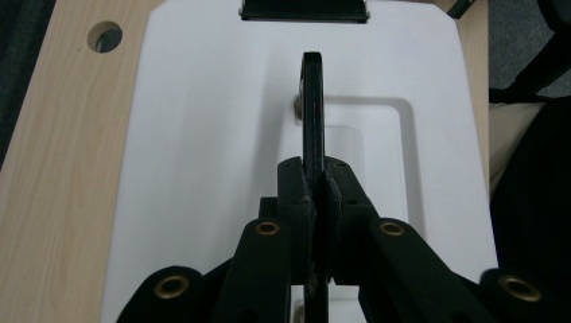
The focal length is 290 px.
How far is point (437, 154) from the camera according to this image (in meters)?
0.143

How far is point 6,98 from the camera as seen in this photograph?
1.171m

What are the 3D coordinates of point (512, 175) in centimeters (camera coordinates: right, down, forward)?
(32.1, 2.0, 41.1)

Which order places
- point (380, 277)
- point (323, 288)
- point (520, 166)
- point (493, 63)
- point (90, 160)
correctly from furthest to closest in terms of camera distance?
point (493, 63) → point (520, 166) → point (90, 160) → point (323, 288) → point (380, 277)

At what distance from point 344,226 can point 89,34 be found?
0.483 meters

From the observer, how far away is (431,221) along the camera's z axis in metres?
0.130

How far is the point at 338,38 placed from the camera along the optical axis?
16.3cm

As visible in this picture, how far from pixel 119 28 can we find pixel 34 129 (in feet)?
0.584

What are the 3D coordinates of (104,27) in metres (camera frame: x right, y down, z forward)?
(-0.261, -0.193, 0.417)

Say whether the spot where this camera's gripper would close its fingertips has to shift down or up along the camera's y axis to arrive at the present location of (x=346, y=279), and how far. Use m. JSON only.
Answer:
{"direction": "down", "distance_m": 0.025}

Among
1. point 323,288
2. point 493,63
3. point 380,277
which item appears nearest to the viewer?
point 380,277

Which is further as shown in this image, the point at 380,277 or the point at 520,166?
the point at 520,166

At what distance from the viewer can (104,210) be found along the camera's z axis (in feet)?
1.167

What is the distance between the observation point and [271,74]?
0.158 meters

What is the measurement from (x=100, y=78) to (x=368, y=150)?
0.396 metres

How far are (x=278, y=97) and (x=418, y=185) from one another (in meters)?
0.082

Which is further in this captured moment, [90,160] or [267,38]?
[90,160]

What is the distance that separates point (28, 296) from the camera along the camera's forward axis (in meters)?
0.341

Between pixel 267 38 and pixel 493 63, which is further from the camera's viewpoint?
pixel 493 63

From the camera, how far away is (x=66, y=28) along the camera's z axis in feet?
1.341

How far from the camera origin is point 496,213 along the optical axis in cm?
41.7

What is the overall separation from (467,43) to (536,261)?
0.968 ft

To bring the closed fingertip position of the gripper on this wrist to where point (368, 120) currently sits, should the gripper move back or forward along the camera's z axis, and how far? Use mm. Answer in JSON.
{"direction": "forward", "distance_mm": 39}

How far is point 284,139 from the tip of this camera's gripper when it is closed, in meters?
0.039

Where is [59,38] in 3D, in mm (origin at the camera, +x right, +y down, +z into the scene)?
(-317, -173, 406)

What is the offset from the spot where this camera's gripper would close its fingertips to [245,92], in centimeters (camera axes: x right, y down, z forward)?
(-3.1, -4.4, 4.1)
